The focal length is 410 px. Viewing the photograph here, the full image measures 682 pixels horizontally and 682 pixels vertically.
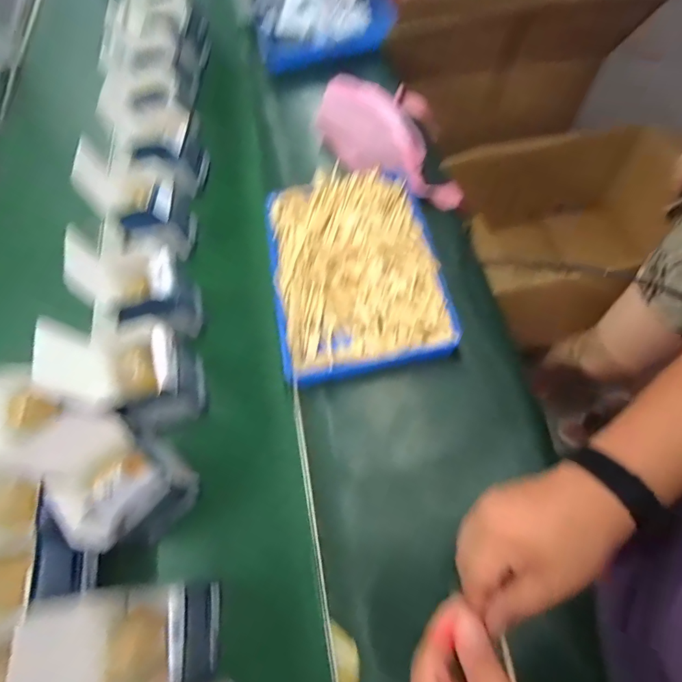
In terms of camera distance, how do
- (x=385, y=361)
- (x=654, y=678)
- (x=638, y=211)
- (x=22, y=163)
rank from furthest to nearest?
(x=22, y=163) > (x=638, y=211) > (x=385, y=361) > (x=654, y=678)

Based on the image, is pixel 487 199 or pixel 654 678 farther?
pixel 487 199

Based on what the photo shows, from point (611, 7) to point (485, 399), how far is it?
0.967 meters

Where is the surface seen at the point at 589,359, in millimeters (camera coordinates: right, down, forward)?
(460, 33, 747)

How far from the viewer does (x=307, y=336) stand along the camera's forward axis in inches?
22.69

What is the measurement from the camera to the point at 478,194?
42.66 inches

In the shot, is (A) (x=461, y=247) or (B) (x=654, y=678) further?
(A) (x=461, y=247)

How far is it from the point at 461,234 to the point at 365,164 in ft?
0.704

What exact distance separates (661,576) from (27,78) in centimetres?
167.1

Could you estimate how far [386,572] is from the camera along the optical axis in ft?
1.755

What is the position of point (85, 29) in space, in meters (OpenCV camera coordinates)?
(-0.688, -0.843, 1.103)

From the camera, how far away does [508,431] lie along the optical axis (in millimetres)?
596

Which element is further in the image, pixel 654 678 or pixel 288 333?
pixel 288 333

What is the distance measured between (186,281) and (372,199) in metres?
0.307

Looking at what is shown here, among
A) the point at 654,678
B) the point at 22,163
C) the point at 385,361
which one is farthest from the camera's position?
the point at 22,163

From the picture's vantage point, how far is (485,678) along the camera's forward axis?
0.867ft

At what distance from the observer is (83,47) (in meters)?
1.136

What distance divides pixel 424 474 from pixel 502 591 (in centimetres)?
30.5

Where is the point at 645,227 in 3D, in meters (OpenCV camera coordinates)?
(0.762, -0.284, 0.994)

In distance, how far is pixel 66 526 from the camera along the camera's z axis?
1.333 ft

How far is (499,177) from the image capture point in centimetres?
102.8

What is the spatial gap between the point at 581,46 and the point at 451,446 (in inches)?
44.00

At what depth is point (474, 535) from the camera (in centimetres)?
31.0
